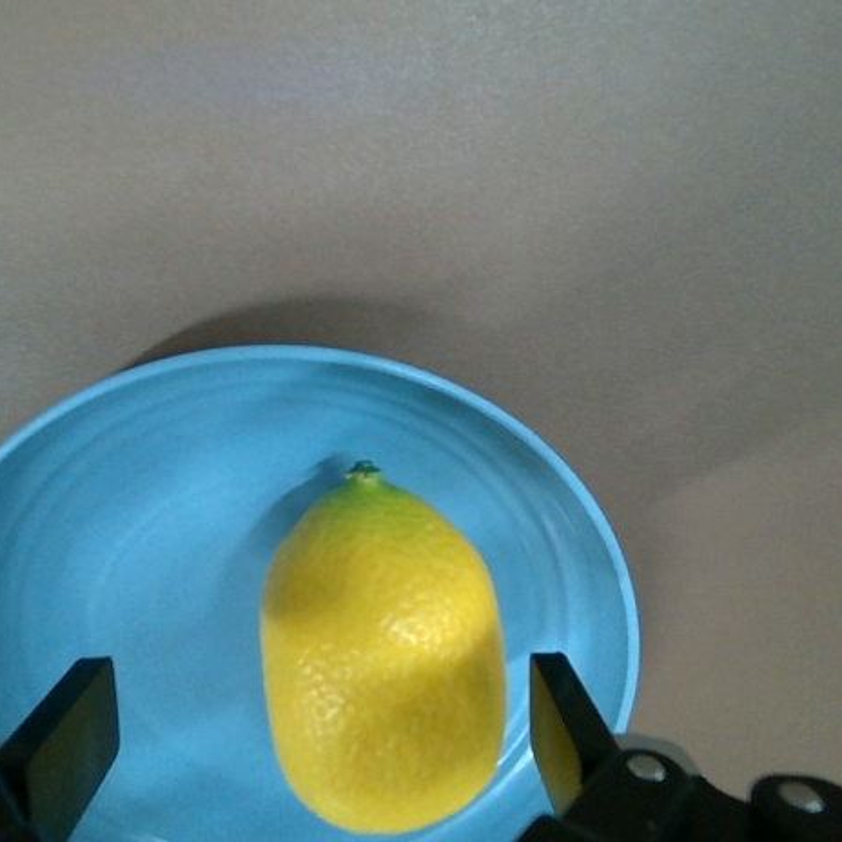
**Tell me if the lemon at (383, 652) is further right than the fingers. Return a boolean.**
True

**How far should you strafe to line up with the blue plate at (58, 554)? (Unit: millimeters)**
Left 79mm.

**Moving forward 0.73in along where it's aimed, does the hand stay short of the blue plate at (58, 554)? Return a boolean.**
True

